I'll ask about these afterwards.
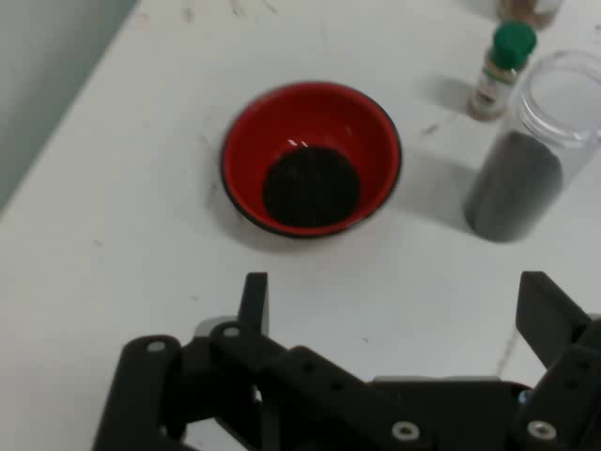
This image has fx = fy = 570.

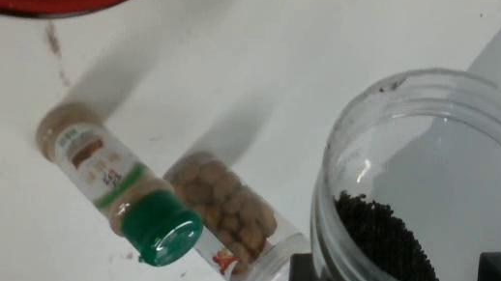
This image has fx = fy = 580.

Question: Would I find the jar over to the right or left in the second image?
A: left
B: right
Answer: A

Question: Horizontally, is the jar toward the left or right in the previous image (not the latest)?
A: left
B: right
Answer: B

